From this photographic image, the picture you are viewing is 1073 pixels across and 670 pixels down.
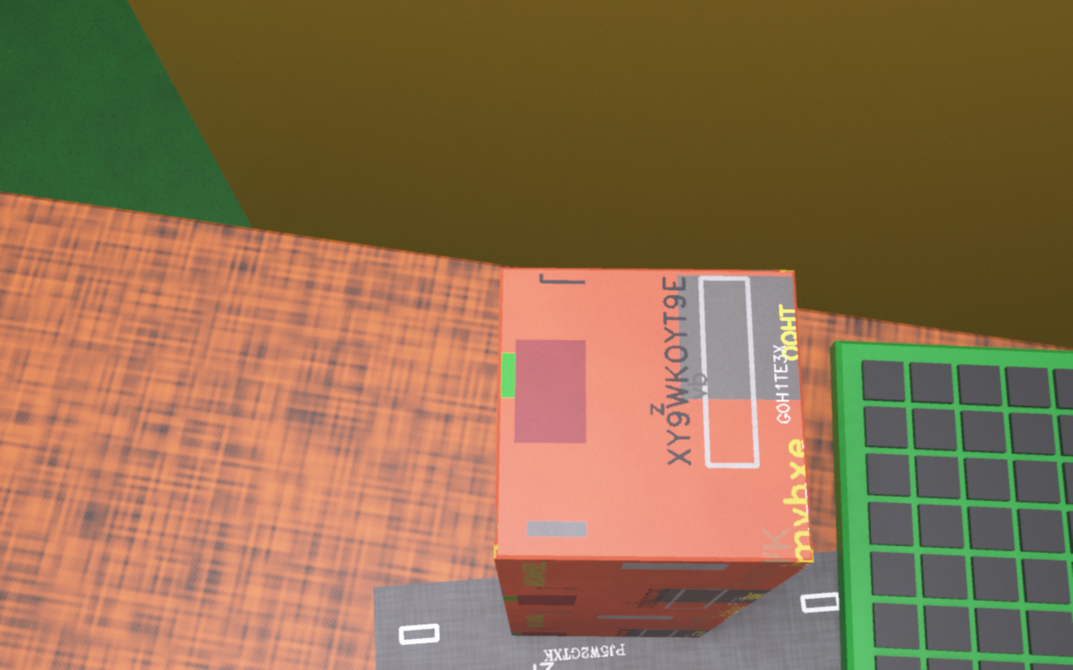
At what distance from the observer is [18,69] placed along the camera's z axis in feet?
4.099

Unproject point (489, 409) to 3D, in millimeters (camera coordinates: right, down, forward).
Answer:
(-19, 31, 483)

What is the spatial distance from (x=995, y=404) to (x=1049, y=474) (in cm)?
3.3

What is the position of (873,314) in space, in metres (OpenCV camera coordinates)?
(0.290, -0.018, 1.016)

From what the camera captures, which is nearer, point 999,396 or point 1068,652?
point 1068,652

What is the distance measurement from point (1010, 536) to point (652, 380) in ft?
0.780

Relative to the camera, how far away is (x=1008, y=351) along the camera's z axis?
0.475 metres

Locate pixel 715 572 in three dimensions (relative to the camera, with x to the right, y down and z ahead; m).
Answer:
(0.043, 0.057, 0.282)

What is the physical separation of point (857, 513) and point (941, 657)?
0.195ft

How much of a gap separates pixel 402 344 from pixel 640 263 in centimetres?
52.3

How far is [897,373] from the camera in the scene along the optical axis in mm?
469

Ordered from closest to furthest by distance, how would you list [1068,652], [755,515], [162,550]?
[755,515], [1068,652], [162,550]

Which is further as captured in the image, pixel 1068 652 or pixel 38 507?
pixel 38 507

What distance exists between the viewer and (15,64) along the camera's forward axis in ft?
4.106

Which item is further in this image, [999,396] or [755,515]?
[999,396]

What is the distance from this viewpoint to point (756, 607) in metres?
0.456

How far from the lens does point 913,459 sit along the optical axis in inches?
18.14

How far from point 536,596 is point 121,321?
0.252 m

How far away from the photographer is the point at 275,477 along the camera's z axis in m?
0.474

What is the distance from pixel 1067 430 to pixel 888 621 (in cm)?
10.5

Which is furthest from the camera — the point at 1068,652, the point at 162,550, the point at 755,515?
the point at 162,550

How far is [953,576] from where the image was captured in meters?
0.443

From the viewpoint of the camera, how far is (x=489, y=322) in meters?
0.495
